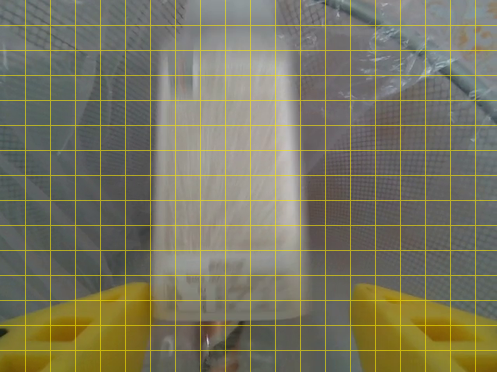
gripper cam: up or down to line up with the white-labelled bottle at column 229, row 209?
up
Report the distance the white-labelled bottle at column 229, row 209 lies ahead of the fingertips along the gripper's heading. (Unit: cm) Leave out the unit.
0.8
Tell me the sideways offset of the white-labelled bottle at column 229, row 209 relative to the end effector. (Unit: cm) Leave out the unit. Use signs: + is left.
+0.7
